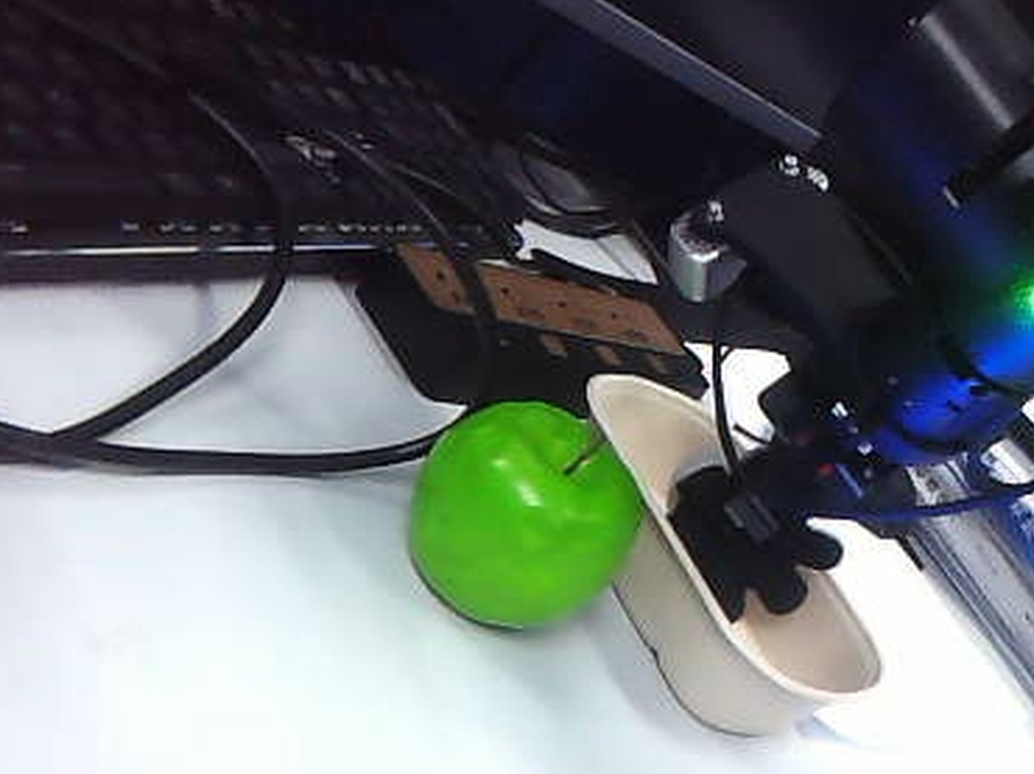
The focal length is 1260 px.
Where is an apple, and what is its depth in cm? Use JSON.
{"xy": [526, 509], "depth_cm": 43.2}
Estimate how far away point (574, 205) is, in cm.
83.6
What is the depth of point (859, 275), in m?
0.451
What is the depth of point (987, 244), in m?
0.374
